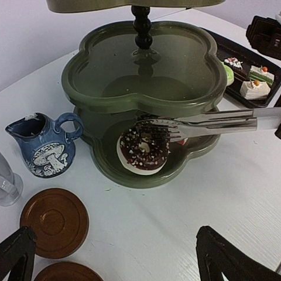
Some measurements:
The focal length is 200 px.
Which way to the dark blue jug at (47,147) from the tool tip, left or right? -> Left.
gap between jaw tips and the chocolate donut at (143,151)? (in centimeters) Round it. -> Approximately 17 cm.
